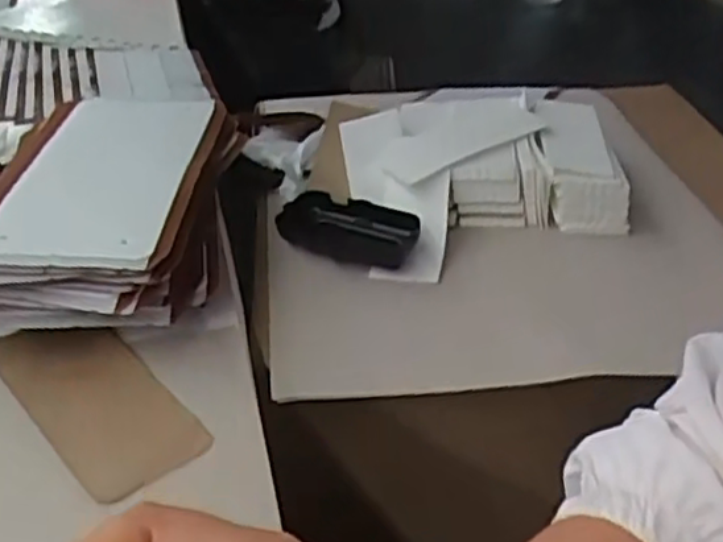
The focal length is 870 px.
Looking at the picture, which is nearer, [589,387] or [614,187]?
[589,387]

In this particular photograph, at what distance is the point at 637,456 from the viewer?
39.6 centimetres

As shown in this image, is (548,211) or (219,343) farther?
(548,211)

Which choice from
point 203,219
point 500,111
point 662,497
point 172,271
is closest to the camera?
point 662,497

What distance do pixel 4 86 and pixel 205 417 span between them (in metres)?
0.621

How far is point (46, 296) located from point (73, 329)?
1.01 inches

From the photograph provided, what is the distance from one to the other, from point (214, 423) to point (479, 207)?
31.7 cm

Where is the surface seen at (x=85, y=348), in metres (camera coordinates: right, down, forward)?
(-0.169, 0.048, 0.528)

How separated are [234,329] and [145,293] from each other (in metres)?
0.065

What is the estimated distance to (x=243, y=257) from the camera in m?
0.659

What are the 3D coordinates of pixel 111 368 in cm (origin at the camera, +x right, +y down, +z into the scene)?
(-15.0, 5.9, 51.8)

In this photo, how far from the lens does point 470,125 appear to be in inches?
29.62

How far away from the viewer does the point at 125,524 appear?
10.24 inches

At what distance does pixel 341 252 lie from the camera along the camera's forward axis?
67.5cm

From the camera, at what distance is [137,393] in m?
0.500

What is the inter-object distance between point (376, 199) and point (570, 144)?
204 mm

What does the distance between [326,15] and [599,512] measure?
152.6 centimetres

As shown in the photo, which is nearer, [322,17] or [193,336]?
[193,336]

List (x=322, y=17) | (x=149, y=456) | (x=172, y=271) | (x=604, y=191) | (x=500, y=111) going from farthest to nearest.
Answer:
(x=322, y=17) → (x=500, y=111) → (x=604, y=191) → (x=172, y=271) → (x=149, y=456)

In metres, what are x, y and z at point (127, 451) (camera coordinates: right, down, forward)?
(-0.126, 0.097, 0.465)

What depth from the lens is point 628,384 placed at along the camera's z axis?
55.8 centimetres

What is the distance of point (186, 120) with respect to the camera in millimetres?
710

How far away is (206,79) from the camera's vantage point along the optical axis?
945mm
